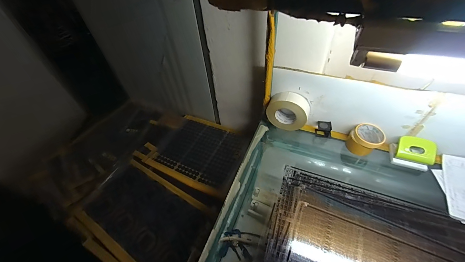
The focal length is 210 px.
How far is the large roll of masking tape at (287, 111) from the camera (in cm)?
76.1
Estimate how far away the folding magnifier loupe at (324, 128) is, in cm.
76.6
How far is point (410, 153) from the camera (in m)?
0.627
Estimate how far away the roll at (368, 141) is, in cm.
69.9
